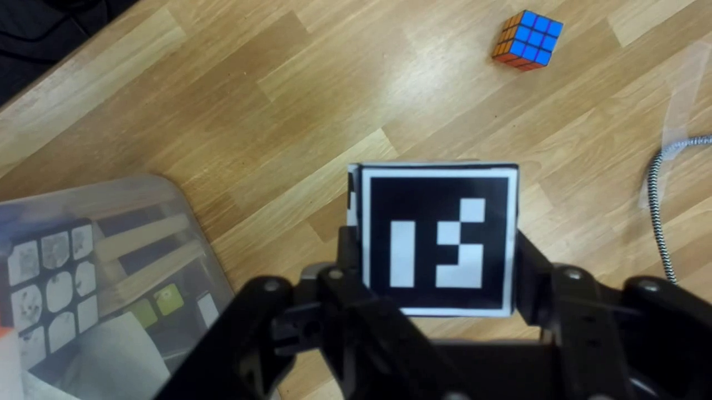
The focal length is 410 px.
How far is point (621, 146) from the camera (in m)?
0.328
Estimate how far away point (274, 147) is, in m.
0.321
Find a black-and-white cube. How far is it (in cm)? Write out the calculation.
Position in the image: (436, 213)
Edge pixels: (360, 238), (514, 239)
Apparent size = √((514 − 360)² + (239 − 238)²) = 154 px
True size ≈ 5.6 cm
Distance from the camera = focal length × true size / apparent size = 410 × 5.6 / 154 = 14.9 cm
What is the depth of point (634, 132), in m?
0.326
